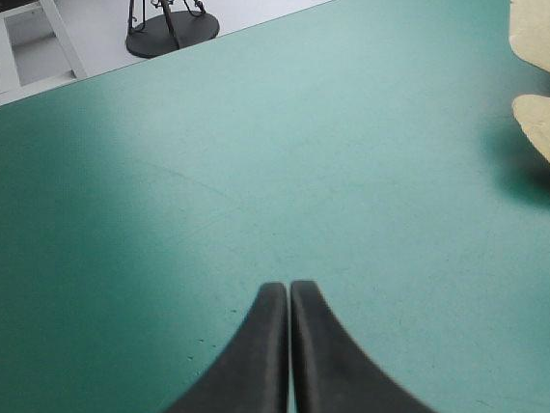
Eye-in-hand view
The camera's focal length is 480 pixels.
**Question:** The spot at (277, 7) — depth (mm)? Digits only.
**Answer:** 2496

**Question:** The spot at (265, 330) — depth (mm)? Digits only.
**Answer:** 92

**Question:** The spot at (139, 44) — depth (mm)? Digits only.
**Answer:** 2399

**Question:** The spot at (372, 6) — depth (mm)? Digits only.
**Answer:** 657

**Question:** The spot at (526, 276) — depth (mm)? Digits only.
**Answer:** 333

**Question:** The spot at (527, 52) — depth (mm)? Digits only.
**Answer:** 415

